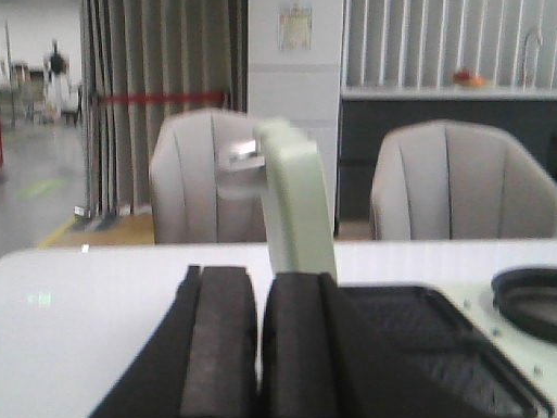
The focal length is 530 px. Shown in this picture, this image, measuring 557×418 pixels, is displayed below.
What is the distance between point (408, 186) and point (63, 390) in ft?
3.523

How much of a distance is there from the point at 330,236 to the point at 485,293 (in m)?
0.329

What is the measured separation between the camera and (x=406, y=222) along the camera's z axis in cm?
138.9

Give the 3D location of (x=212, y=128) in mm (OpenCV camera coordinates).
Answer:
(-223, -271, 1777)

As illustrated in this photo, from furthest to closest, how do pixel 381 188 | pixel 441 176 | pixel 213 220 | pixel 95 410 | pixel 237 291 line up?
pixel 213 220 > pixel 441 176 > pixel 381 188 > pixel 237 291 > pixel 95 410

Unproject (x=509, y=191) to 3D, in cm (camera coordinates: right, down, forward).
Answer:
(59.0, -4.5, 138.4)

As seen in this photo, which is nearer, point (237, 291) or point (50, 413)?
point (237, 291)

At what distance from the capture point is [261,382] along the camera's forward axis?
0.287 ft

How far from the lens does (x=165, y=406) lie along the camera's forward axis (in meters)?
0.072

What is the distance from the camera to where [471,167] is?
4.676 feet

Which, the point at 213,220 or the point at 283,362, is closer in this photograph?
the point at 283,362

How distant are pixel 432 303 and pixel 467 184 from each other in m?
0.939

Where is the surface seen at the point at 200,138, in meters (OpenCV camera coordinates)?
(-0.258, -0.233, 1.741)

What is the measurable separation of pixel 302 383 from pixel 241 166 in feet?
0.981

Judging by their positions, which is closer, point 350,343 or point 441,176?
point 350,343

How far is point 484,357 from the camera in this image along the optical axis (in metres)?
0.457

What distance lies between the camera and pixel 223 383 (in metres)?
0.080

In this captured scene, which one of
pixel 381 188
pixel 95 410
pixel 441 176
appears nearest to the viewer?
pixel 95 410

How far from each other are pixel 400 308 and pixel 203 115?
1365 mm

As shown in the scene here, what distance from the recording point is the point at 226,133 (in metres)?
1.775

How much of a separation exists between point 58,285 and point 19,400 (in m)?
0.278

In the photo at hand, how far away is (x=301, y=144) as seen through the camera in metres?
0.337

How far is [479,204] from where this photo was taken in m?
1.415
